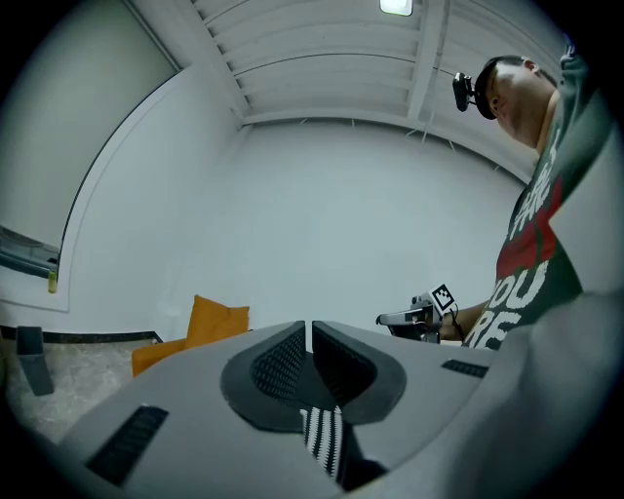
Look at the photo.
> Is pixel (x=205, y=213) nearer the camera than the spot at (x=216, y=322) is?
No
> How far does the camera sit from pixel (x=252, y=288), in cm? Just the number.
97.6
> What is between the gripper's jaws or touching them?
A black and white striped item
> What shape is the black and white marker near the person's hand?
The marker is square.
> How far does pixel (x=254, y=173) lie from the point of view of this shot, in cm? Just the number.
124.2
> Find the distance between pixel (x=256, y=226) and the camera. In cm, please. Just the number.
109.2
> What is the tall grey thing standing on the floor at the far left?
A bin
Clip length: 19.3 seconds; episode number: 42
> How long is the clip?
19.3 seconds
